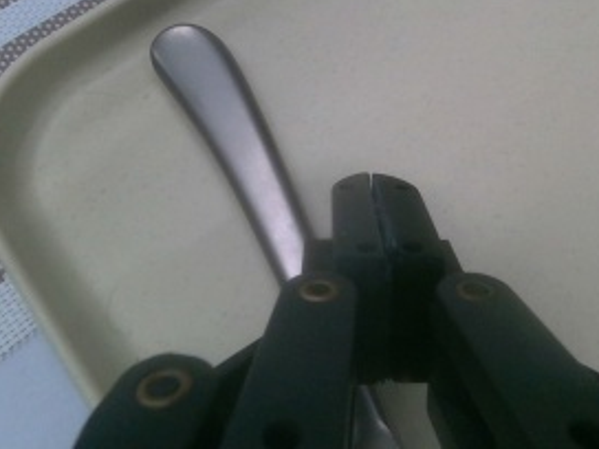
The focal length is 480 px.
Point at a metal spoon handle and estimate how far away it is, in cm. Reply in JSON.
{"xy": [225, 128], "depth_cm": 12.0}
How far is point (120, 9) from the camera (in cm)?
12.1
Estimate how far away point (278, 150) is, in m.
0.121
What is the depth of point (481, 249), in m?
0.116
